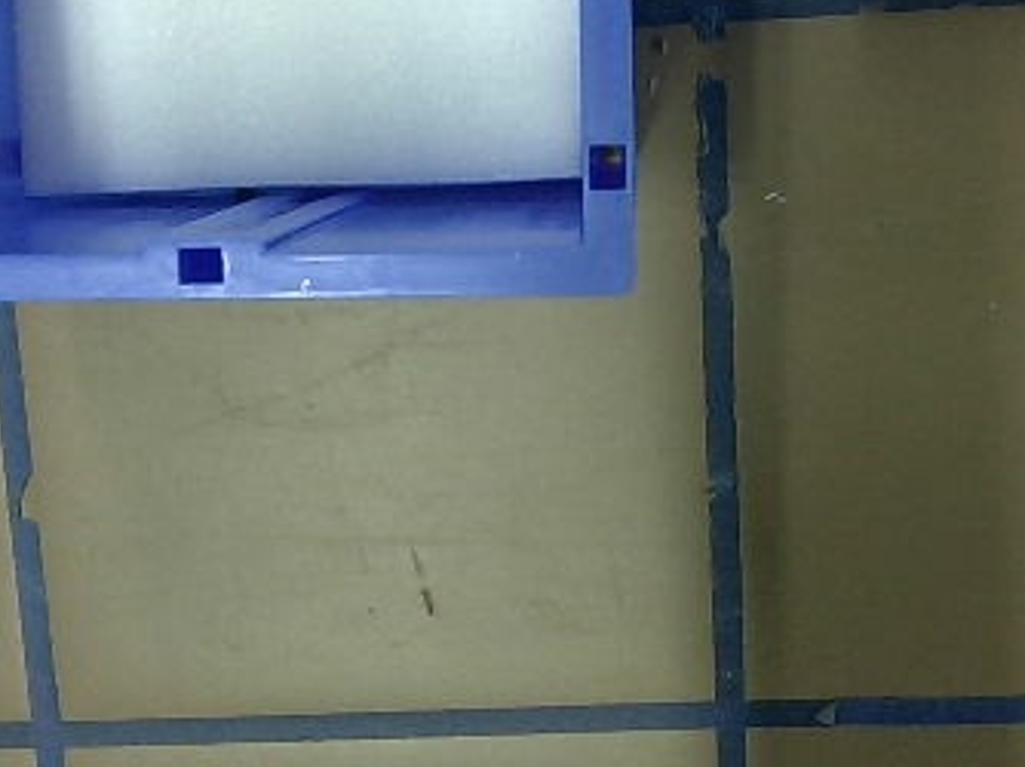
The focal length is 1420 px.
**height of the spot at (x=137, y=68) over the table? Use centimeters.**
3.5

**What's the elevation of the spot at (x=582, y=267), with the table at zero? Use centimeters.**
14.1

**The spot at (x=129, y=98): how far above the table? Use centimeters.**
3.6

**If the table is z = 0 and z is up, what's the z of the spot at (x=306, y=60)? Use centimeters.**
3.4

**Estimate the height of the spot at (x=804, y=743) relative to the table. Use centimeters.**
0.0

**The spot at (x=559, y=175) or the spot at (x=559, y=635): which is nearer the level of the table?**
spot at (x=559, y=635)

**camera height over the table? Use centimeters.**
46.8

